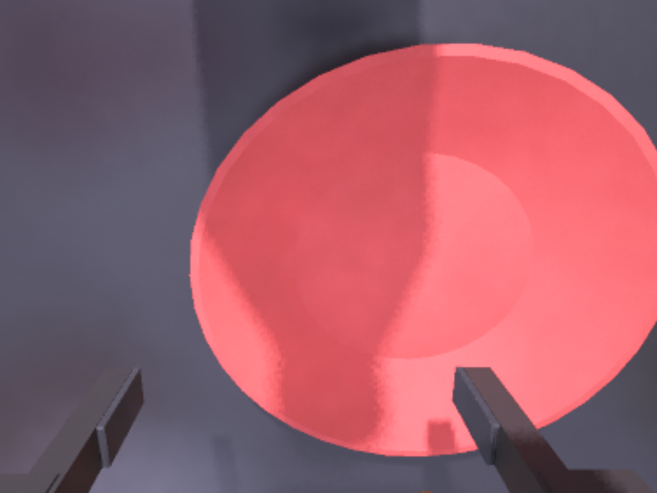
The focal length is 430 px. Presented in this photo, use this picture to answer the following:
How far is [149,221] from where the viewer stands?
0.166m

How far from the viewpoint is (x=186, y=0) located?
131 mm

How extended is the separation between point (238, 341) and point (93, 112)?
0.328ft

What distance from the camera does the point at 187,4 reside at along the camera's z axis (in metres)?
0.132

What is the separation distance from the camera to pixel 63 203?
0.535ft

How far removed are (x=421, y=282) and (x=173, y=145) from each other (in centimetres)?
10.8

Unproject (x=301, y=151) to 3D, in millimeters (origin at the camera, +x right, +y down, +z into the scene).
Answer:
(-9, -31, 139)

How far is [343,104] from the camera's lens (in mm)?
128

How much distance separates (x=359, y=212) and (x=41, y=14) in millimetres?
126

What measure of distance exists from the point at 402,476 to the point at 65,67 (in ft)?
0.783

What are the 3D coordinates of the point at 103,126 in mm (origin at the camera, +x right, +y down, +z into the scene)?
(-81, -43, 149)

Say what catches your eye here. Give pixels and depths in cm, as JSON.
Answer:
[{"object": "plate", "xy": [432, 245], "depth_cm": 16.6}]

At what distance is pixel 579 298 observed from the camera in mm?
166

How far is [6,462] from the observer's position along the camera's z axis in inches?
9.22

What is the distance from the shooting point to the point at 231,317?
6.45 inches
